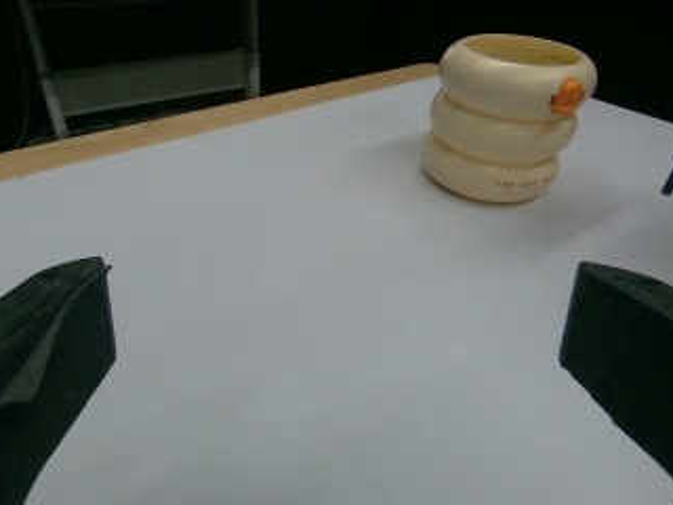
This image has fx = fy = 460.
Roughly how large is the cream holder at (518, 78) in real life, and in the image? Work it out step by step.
Actual span ≈ 12.6 cm
Edges: (492, 199), (525, 36)
Apparent span = sqrt((525 - 492)^2 + (199 - 36)^2) = 166 px
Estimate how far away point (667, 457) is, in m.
0.07
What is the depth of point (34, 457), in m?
0.06
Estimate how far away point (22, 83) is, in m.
1.46
